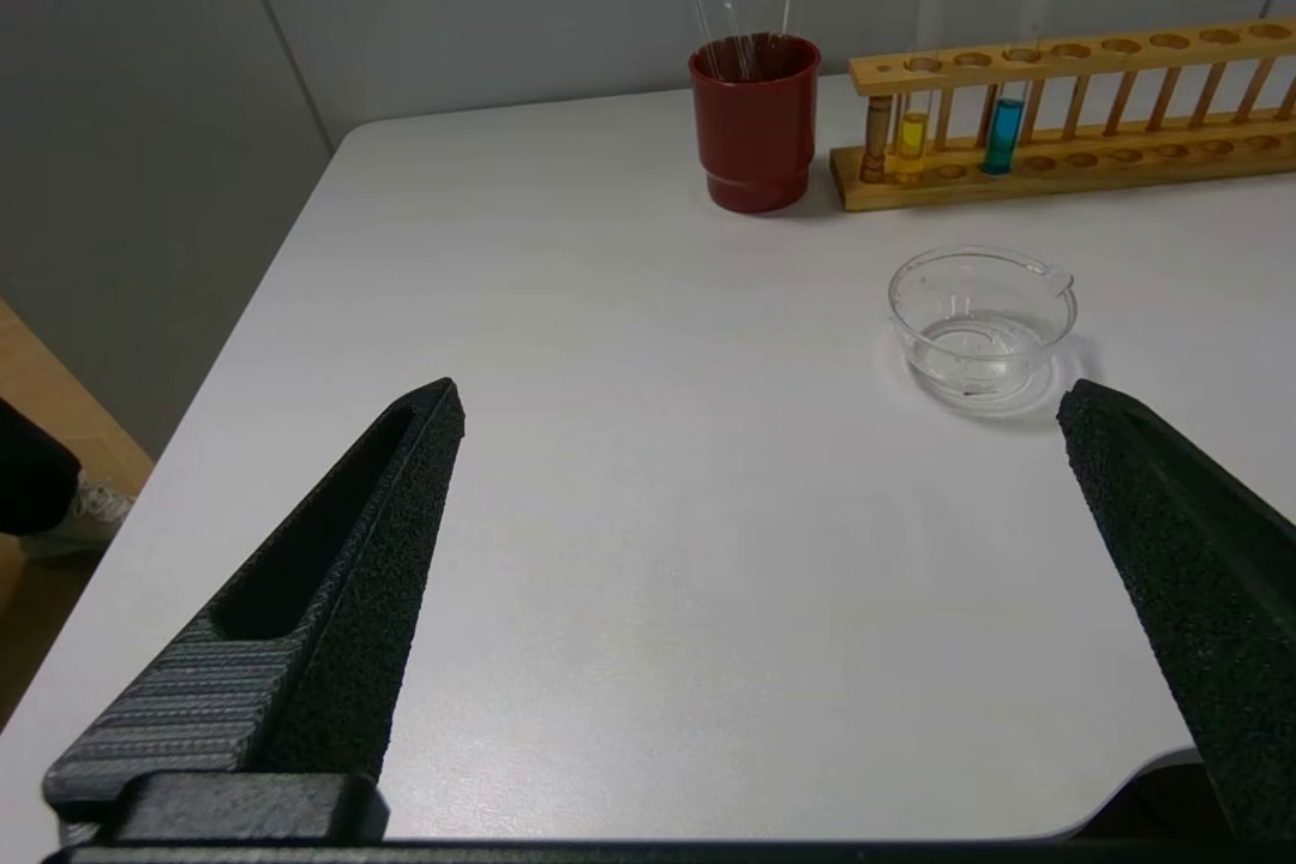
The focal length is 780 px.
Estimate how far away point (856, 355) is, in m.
0.41
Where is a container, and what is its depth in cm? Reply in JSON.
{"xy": [981, 322], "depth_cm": 41.4}
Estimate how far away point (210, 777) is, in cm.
6.2
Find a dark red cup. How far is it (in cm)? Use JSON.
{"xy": [754, 121], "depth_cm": 46.4}
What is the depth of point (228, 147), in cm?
69.0
